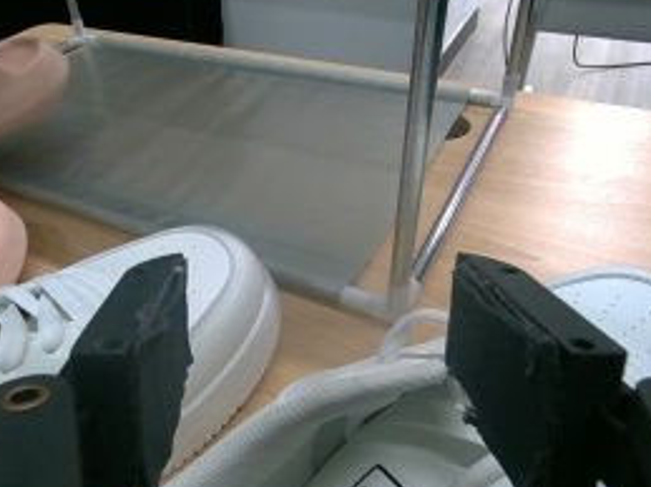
Operator: Point (594, 460) — depth?
Robot: About 7.4cm.
Operator: Point (240, 159) — depth?
Robot: About 40.4cm.
Operator: Point (56, 164) — depth?
Robot: About 40.7cm.
Operator: Point (375, 106) — depth?
Robot: About 46.1cm.
Operator: Point (129, 179) — depth?
Robot: About 38.8cm.
Operator: Point (395, 31) — depth?
Robot: About 174.1cm.
Operator: Measure point (56, 164) to point (375, 106), straight line.
Robot: About 25.9cm.
Operator: Need depth of point (604, 375) from the camera.
Robot: About 7.1cm.
